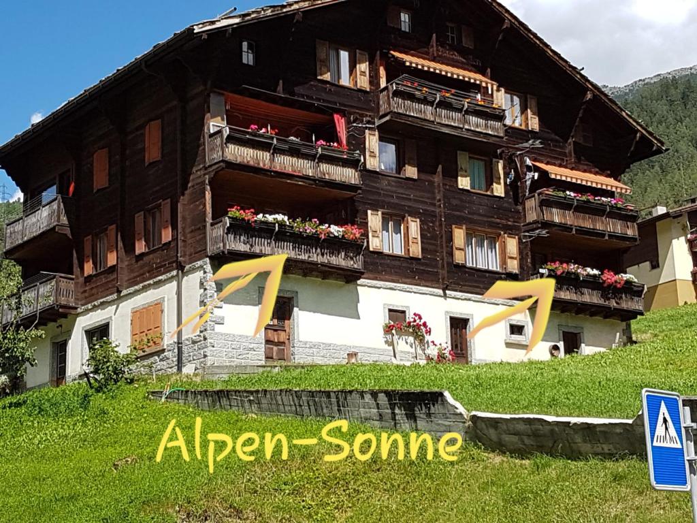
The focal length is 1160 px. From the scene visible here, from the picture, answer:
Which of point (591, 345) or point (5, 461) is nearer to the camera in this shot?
point (5, 461)

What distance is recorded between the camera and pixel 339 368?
3325 cm

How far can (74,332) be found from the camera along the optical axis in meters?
41.4

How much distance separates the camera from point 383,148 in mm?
40562

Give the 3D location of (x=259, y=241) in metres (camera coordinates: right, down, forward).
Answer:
(-2.72, -0.61, 35.47)

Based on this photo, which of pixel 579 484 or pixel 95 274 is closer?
pixel 579 484

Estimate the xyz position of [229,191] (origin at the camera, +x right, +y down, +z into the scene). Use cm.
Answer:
(-384, -226, 3747)

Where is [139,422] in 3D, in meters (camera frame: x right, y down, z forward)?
(-5.01, 3.86, 27.75)

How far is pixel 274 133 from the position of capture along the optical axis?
3731 cm

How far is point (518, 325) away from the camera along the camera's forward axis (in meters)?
42.1

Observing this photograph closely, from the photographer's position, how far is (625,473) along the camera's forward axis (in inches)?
730

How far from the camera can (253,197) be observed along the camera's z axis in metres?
37.9

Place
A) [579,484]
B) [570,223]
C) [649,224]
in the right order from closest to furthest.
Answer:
[579,484] → [570,223] → [649,224]

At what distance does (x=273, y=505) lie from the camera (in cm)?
1967

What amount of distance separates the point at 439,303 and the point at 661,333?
11.5m

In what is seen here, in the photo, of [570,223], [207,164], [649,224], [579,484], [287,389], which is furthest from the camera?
[649,224]

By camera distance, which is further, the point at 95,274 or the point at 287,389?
the point at 95,274

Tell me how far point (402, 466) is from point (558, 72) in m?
28.4

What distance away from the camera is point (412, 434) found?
73.3 feet

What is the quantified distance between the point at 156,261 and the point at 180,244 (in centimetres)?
156

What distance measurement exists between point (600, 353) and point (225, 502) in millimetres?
21876

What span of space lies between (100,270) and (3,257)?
20.9 feet

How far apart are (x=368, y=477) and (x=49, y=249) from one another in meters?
26.2
